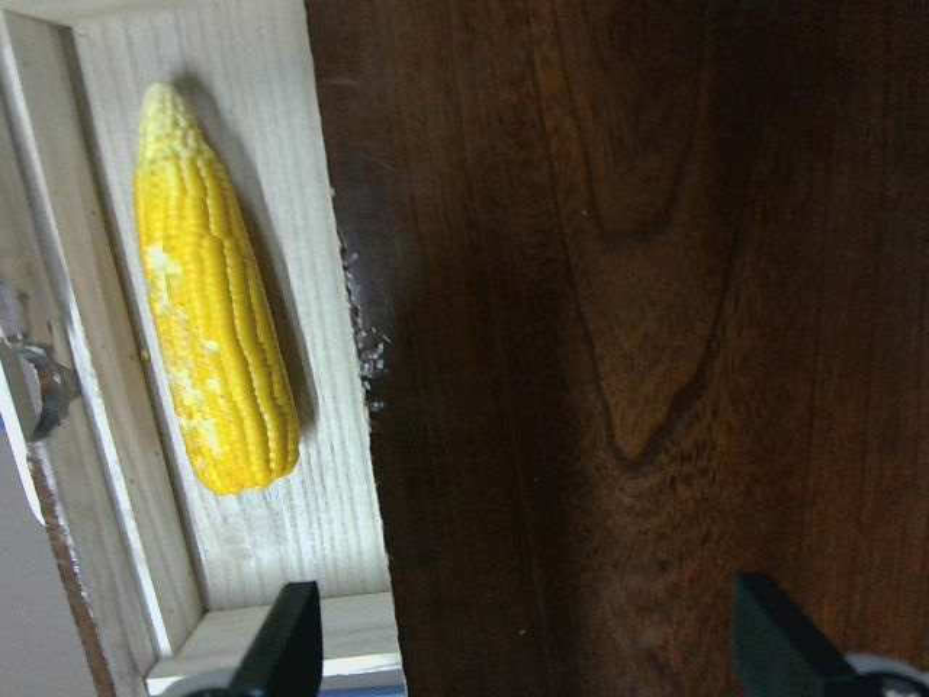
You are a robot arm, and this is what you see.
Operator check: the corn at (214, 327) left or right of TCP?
Left.
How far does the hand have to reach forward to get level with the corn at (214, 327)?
Roughly 13.1cm.
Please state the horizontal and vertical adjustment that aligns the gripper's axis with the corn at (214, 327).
Left by 12.1cm, up by 5.3cm.
